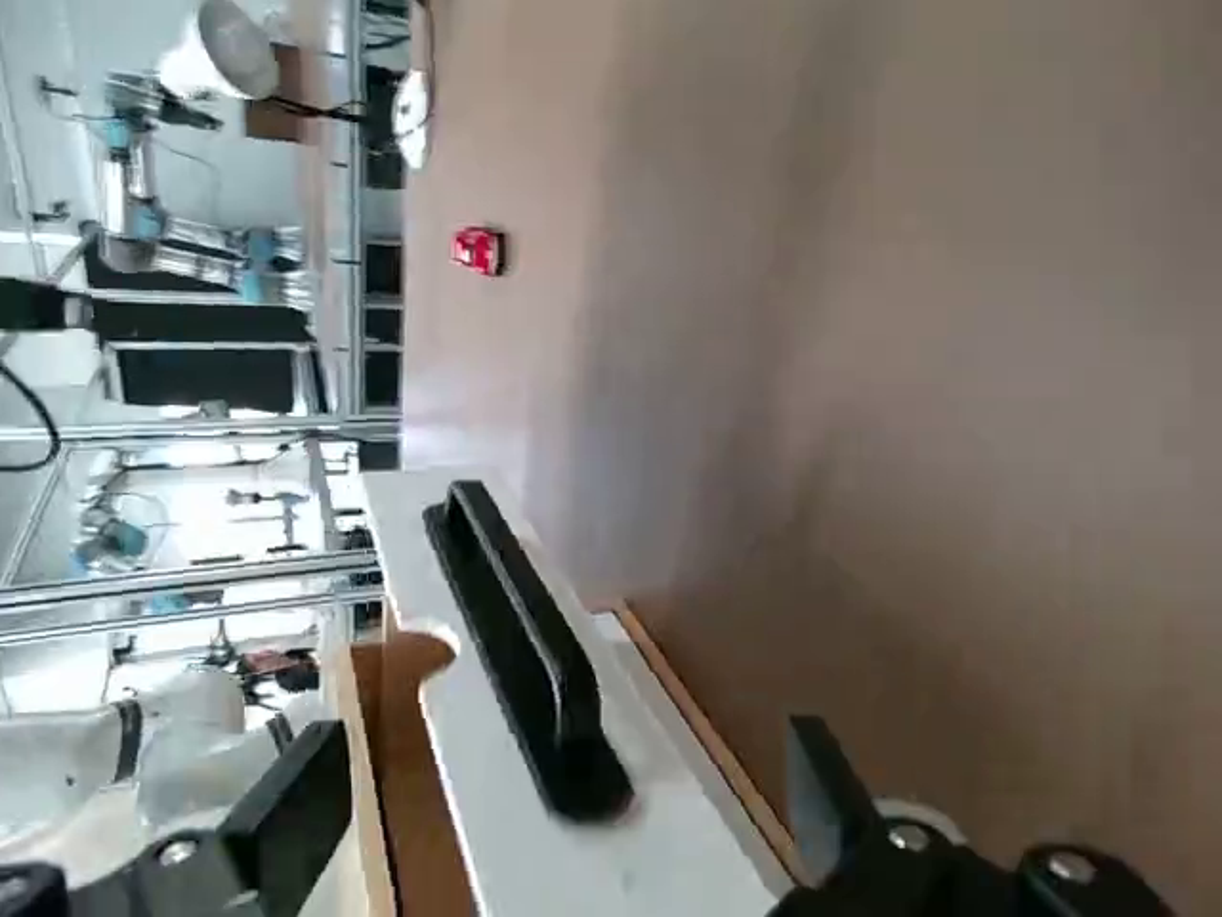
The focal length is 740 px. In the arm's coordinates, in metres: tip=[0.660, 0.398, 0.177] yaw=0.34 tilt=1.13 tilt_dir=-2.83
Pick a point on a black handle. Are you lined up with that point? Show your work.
Black handle: at (527, 652)
Going straight down, the gripper lands at: (1106, 608)
Offset right in the picture ≈ -0.118 m
Offset up in the picture ≈ -0.026 m
Picture right, in the arm's axes = (cos(yaw), sin(yaw)) = (cos(0.34), sin(0.34)) = (0.943, 0.333)
Picture up, in the arm's axes = (-sin(yaw), cos(yaw)) = (-0.333, 0.943)
Move = offset right * picture right + offset up * picture up = -0.118 * (0.943, 0.333) + (-0.026) * (-0.333, 0.943) = (-0.103, -0.064) m
New position = tip + move = (0.660, 0.398) + (-0.103, -0.064) = (0.557, 0.334) m
Distance to move = sqrt((-0.103)^2 + (-0.064)^2) = 0.121 m
Lined up (within 0.02 m)? 0.121 >= 0.02, so no
